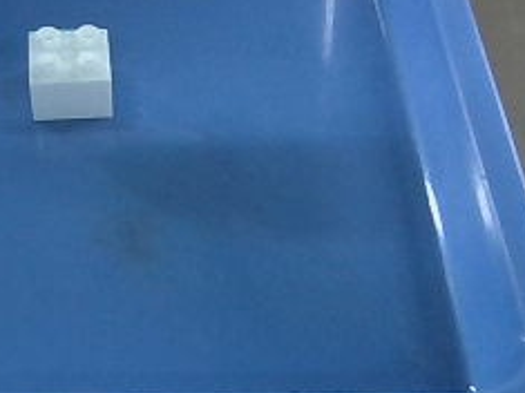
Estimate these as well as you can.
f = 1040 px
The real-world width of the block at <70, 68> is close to 31 millimeters.
